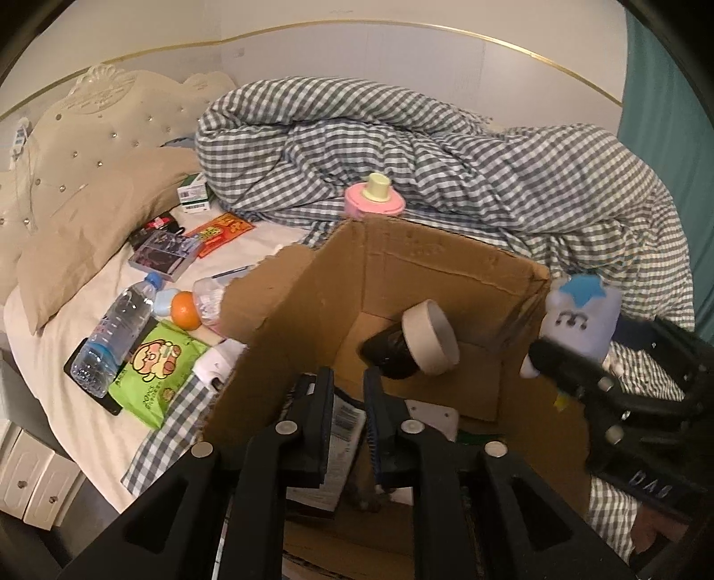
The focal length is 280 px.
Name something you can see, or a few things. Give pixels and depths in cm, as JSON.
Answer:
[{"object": "red packet", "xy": [220, 232], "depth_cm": 50.6}, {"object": "open cardboard box", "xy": [313, 304], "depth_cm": 23.6}, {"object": "beige cardboard core", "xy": [419, 340], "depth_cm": 26.1}, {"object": "barcode", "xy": [345, 419], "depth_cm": 23.0}, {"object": "checked duvet", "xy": [446, 169], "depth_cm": 38.1}, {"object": "yellow cap", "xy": [374, 197], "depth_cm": 34.5}]

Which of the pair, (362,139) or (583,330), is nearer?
(583,330)

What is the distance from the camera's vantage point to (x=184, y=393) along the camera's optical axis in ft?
0.902

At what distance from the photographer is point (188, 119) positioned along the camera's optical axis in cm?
89.7

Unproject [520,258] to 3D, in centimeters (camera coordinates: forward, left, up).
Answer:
(23.0, -17.1, 4.7)

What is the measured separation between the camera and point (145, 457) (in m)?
0.217

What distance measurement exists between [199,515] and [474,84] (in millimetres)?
1378

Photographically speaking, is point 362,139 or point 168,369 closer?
point 168,369

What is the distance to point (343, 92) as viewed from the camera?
369 millimetres

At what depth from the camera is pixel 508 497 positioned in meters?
0.044

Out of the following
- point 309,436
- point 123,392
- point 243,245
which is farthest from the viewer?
point 243,245

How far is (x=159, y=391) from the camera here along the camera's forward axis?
0.249m

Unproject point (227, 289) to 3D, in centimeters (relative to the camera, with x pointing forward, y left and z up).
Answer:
(18.4, 8.5, 1.1)

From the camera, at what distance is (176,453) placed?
0.745 feet

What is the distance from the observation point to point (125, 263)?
17.04 inches

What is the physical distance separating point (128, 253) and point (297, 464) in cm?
61.9

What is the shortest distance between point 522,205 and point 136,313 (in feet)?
2.055

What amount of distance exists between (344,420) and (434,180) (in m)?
0.370
